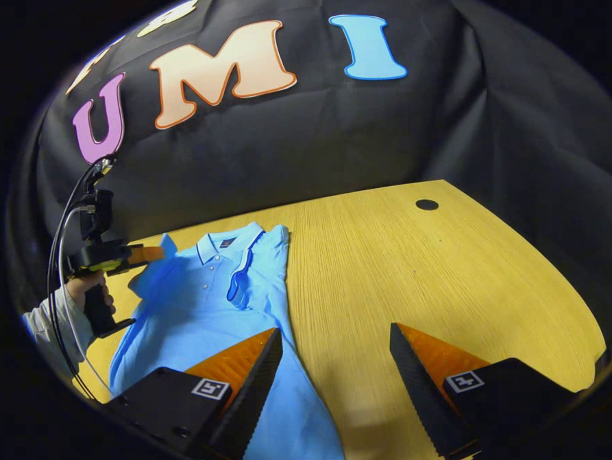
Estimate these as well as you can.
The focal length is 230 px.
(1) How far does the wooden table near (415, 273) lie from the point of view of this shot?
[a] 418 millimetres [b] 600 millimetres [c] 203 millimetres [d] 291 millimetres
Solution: [d] 291 millimetres
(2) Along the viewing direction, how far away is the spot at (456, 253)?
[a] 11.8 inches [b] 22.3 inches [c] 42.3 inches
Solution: [a] 11.8 inches
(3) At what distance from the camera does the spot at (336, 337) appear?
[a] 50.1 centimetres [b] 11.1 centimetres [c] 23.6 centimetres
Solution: [c] 23.6 centimetres
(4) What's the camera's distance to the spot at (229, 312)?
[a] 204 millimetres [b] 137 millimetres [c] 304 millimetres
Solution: [c] 304 millimetres
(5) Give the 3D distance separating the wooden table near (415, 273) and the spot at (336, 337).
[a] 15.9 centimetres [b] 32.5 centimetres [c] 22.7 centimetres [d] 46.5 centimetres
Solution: [a] 15.9 centimetres
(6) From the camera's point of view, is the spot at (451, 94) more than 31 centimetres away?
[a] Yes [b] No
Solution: [a] Yes
